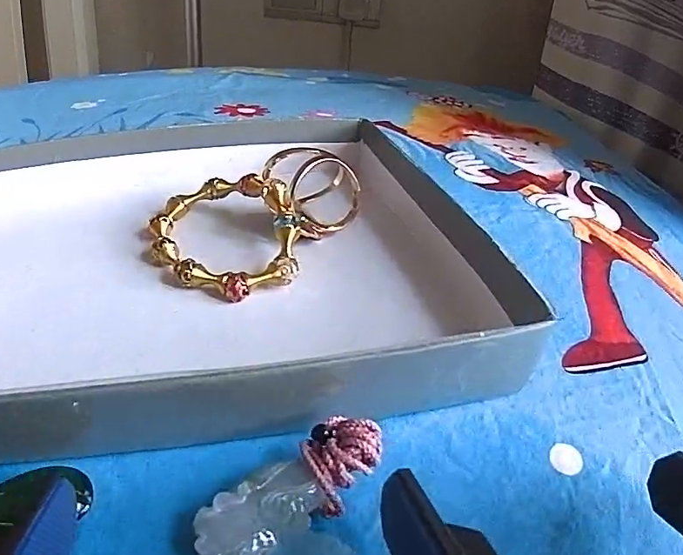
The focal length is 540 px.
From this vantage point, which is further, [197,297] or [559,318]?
[559,318]

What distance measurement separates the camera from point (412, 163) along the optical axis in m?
0.24

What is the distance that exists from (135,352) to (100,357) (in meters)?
0.01

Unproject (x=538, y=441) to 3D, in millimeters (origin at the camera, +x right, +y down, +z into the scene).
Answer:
(65, 50, 160)

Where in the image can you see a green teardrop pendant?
(10, 498)

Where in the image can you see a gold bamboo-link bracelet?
[224,247]

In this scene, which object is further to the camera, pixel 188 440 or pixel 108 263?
pixel 108 263

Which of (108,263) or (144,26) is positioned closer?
(108,263)

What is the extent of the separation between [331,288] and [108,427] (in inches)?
4.10

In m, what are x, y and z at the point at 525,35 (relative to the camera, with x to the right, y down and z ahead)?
(0.313, -0.394, 0.779)

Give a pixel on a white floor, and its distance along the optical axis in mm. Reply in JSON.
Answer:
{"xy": [65, 296], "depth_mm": 181}

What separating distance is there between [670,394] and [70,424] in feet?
0.71

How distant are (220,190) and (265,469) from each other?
0.466 ft

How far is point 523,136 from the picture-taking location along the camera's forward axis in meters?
0.43

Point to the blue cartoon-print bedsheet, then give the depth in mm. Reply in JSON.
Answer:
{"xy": [665, 399], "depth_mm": 186}

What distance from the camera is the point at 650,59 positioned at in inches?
18.58

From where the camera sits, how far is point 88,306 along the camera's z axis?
0.584ft

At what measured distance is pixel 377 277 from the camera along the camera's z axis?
8.45 inches

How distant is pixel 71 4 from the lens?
648 mm

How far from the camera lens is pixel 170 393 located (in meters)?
0.12

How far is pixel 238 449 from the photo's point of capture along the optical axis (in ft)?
0.47
